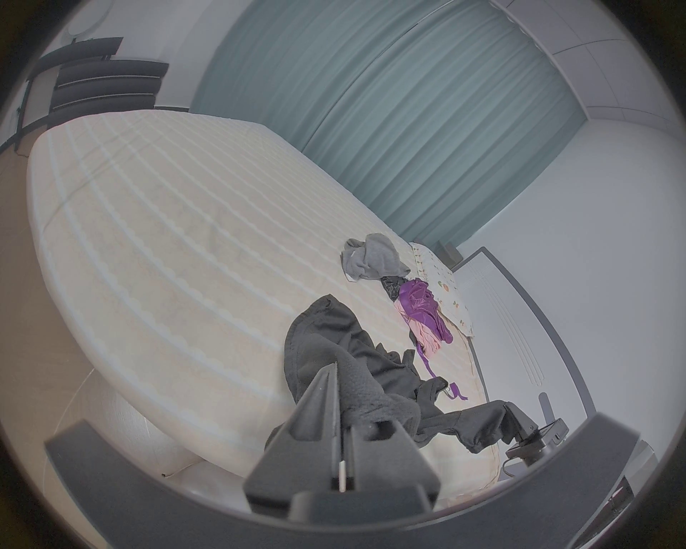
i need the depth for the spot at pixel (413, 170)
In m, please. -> about 1.365 m
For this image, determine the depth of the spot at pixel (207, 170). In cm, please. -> about 41.9 cm
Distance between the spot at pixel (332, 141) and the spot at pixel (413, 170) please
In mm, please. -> about 723 mm
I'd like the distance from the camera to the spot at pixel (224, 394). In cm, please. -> about 18.9 cm
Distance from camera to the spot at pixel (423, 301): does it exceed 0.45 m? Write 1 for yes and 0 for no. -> 1
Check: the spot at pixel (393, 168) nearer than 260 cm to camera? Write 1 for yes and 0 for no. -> 1
